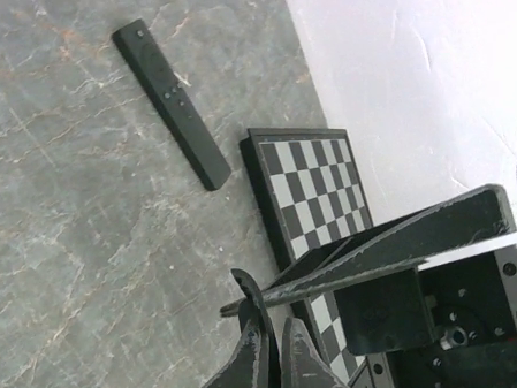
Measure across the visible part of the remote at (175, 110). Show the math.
True size ≈ 14.8 cm
Opposite edges: (125, 26), (220, 186)
Size in the image = √((220 - 125)² + (186 - 26)²) = 186 px
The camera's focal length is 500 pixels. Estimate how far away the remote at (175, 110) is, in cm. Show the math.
Distance from the camera = focal length × true size / size in the image = 500 × 14.8 / 186 = 39.8 cm
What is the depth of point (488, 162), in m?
0.72
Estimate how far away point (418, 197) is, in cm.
77.7
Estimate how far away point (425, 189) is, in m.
0.77
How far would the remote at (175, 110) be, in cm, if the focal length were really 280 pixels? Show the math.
Distance from the camera = focal length × true size / size in the image = 280 × 14.8 / 186 = 22.3 cm
